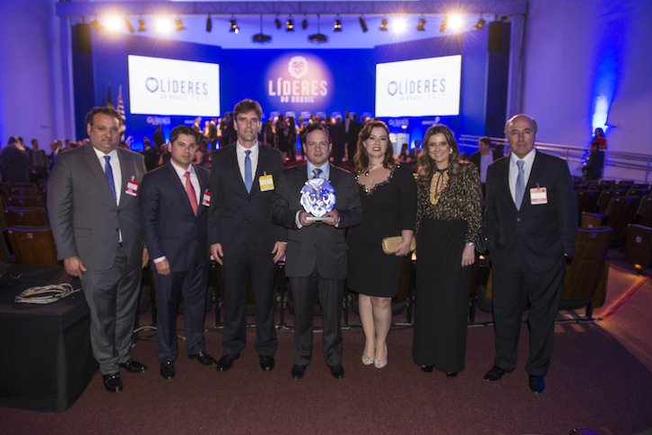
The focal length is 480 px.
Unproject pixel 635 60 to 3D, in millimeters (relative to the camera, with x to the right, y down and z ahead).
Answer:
(7190, -3649, 11229)

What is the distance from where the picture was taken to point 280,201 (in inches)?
126

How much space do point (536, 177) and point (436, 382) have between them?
1548mm

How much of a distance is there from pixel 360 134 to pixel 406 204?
1.88 ft

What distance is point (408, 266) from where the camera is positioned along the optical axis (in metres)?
3.92

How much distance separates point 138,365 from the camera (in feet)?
11.2

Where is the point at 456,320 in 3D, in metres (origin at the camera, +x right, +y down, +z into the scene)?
(0.89, 0.71, 3.30)

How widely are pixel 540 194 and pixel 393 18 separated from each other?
18756 millimetres

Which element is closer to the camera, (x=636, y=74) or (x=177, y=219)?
(x=177, y=219)

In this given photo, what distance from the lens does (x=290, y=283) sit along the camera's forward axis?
3.41 m

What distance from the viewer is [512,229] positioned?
3180mm

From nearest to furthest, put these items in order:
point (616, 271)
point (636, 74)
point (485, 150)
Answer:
point (616, 271) → point (485, 150) → point (636, 74)

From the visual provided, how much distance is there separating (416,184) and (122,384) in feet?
7.89

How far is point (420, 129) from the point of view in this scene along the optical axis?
60.0ft

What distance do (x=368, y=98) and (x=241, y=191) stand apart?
59.9 feet

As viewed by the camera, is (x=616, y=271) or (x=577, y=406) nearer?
(x=577, y=406)

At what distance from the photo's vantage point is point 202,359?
11.6 feet

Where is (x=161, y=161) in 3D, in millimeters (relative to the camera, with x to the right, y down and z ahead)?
(-3750, -1270, 10822)

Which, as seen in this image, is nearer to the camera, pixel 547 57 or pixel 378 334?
pixel 378 334

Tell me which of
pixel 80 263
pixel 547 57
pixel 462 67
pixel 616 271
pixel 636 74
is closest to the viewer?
pixel 80 263

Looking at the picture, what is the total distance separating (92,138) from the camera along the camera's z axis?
3.05m

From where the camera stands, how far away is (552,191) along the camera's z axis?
3.12 m

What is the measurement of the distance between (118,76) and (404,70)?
10.9m
